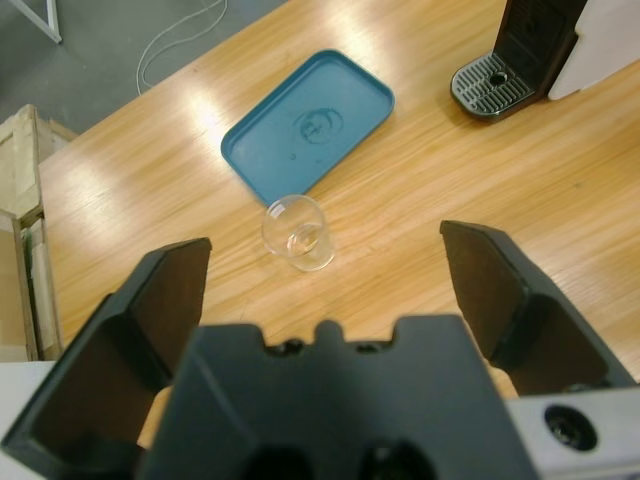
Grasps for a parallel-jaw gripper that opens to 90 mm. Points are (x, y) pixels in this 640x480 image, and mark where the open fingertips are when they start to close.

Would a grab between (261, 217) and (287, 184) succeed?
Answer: No

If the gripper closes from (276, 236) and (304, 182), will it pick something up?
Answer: Yes

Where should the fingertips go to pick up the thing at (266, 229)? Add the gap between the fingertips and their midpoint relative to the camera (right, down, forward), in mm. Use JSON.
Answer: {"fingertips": [[289, 188], [290, 233]], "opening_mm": 58, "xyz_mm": [-44, -59, 357]}

